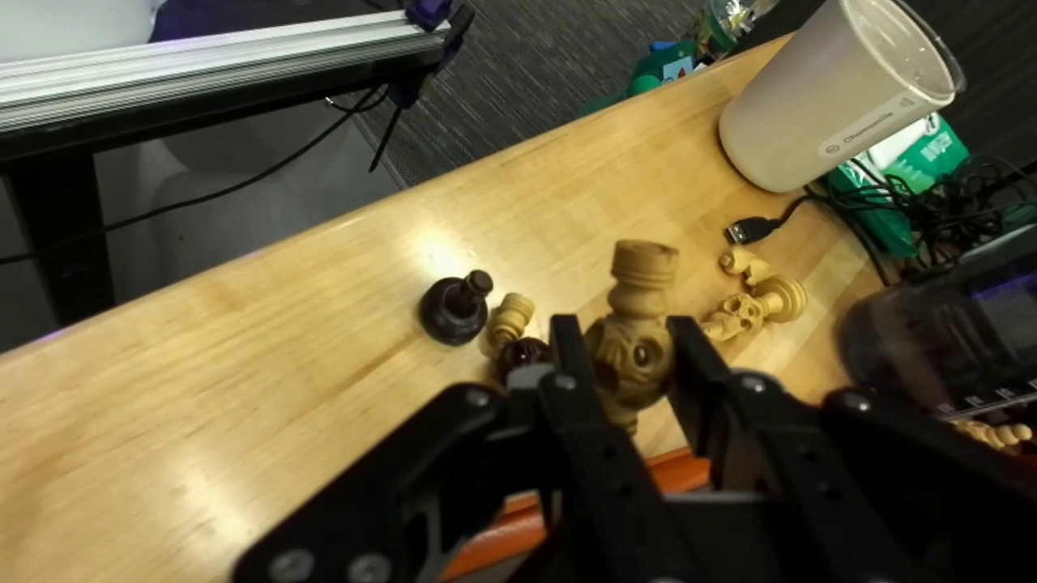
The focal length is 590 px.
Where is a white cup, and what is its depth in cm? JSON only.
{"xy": [862, 74], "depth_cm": 34.6}
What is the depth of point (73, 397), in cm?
19.2
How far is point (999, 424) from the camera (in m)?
0.345
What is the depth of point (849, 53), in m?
0.346
